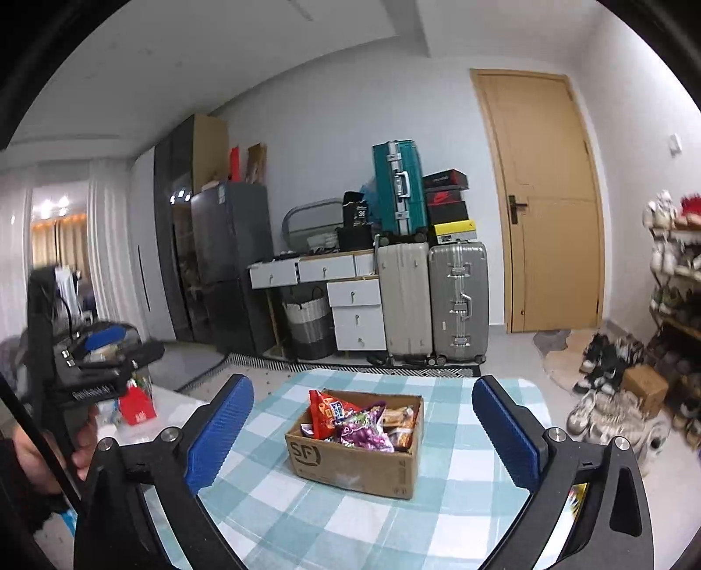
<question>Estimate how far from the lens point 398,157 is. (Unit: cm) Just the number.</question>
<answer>161.8</answer>
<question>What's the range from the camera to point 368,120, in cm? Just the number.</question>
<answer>199.9</answer>
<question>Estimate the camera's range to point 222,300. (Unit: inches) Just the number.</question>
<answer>91.0</answer>
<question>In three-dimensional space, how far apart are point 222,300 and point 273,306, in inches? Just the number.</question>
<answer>21.3</answer>
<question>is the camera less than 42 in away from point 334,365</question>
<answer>no</answer>
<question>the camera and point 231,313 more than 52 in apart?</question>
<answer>yes</answer>
